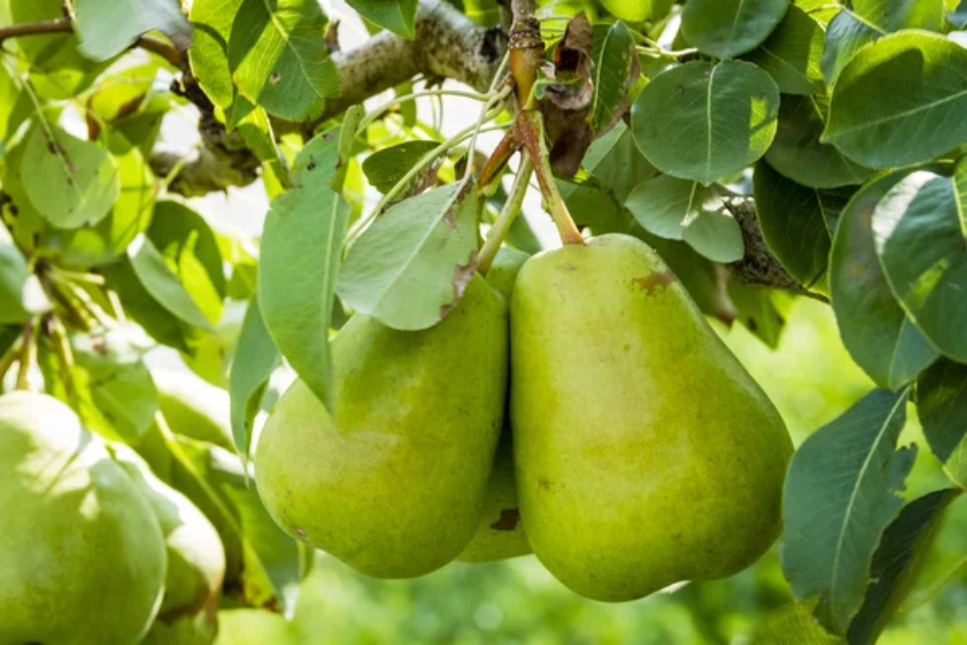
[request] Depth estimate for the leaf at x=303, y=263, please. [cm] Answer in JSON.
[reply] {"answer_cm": 49.4}
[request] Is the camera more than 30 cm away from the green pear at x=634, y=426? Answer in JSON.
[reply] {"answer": true}
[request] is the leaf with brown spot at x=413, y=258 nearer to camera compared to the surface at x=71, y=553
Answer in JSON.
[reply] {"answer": true}
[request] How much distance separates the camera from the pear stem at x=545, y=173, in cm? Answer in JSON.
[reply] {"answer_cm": 54.3}
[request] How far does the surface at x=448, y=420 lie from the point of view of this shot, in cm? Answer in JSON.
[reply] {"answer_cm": 52.4}
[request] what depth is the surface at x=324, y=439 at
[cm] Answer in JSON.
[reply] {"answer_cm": 51.8}
